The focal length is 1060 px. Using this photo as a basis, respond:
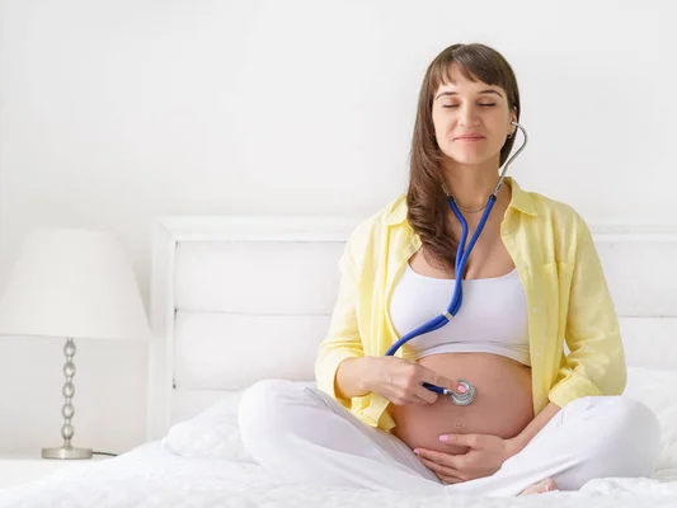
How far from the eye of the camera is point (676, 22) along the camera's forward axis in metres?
2.84

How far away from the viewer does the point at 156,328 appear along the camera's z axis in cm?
289

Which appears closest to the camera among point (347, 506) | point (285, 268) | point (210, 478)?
point (347, 506)

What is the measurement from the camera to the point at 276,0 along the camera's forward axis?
297 cm

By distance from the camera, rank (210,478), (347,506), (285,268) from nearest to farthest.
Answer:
1. (347,506)
2. (210,478)
3. (285,268)

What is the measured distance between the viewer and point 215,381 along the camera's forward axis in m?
2.82

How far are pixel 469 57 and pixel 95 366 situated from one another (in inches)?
62.2

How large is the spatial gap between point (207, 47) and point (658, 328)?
1.45 meters

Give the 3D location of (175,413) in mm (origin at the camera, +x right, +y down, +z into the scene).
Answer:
(-437, 428, 2844)

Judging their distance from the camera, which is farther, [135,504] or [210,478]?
[210,478]

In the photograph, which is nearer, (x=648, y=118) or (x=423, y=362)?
(x=423, y=362)

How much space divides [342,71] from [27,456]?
1.35 meters

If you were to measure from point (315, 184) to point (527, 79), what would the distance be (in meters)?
0.65

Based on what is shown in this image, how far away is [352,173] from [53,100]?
0.89 meters

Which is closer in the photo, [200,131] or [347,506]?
[347,506]

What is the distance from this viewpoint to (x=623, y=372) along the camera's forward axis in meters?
1.83

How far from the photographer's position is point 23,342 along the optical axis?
2999 millimetres

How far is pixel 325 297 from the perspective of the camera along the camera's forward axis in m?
2.80

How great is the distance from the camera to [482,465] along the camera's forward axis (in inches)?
65.9

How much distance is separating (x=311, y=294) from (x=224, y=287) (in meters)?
0.24

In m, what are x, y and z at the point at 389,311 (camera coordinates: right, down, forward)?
(0.09, 0.10, 1.86)

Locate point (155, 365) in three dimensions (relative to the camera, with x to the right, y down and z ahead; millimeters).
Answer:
(-496, 301, 2872)

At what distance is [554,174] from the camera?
2848 mm
